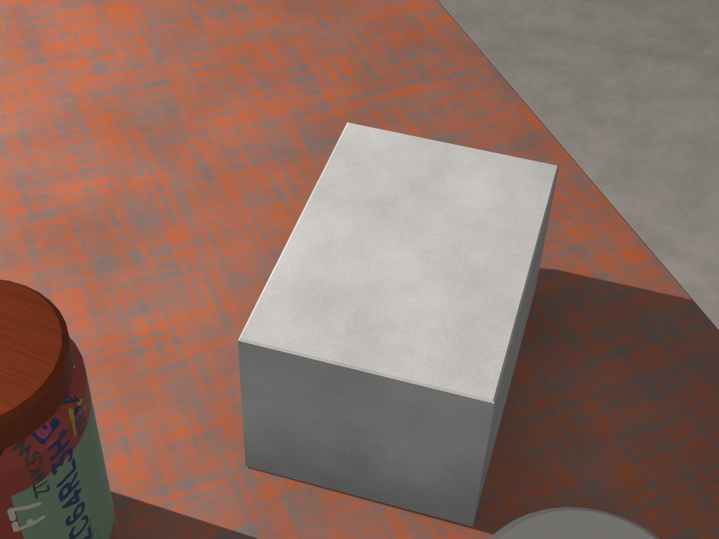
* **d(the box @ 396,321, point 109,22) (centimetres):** 37
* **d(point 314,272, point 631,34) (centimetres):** 160
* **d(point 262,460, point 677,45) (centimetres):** 161
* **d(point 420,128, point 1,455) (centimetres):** 35
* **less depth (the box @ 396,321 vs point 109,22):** box @ 396,321
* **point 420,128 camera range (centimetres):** 64
